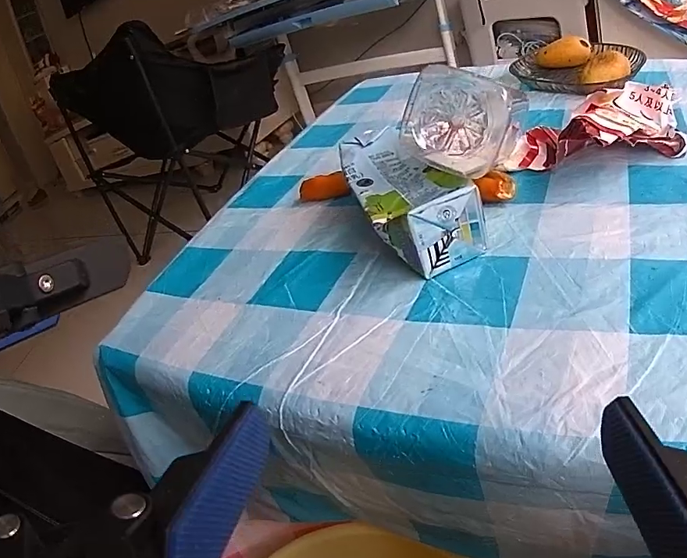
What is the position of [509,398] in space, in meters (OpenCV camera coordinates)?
(0.065, 0.048, 0.178)

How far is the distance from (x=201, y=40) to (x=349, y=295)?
1.647 m

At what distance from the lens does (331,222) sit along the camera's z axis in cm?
34.2

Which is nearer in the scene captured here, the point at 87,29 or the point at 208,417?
the point at 208,417

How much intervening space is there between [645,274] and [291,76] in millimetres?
1598

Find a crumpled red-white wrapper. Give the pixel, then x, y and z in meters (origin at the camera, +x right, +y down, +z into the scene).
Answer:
(606, 123), at (0.157, -0.097, 0.250)

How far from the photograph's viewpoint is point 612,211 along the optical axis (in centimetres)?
25.0

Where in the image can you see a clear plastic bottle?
(457, 123)

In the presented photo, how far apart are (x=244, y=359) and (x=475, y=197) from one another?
14.9 centimetres

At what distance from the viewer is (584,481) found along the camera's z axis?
152 mm

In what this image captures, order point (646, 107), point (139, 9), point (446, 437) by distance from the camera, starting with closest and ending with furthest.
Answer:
point (446, 437) → point (646, 107) → point (139, 9)

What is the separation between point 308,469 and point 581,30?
1.299m

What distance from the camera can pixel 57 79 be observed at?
105.9cm

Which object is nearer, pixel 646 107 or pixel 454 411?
pixel 454 411

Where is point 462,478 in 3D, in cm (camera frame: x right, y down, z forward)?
(4.7, 8.3, 18.3)

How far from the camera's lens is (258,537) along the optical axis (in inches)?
14.68

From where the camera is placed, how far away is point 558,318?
20.3 cm

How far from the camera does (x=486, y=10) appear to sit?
1140 millimetres

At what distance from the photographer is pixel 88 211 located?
2.230 metres

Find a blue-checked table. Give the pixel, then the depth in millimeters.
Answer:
[669,320], 175 millimeters
